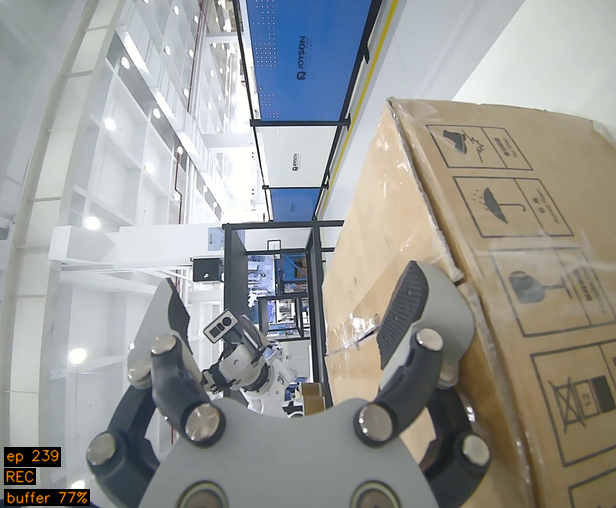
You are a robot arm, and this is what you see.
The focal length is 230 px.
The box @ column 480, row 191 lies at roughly 0.3 feet from the camera.
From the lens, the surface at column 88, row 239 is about 8.9 feet away.
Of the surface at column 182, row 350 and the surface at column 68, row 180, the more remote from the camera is the surface at column 68, row 180.
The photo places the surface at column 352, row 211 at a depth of 0.6 feet.
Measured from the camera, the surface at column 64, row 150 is 8.6 feet away.
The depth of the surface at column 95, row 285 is 10.6 feet.
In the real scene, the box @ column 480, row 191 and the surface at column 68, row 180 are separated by 12.7 feet, point to point.
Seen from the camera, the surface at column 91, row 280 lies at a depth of 10.4 feet.
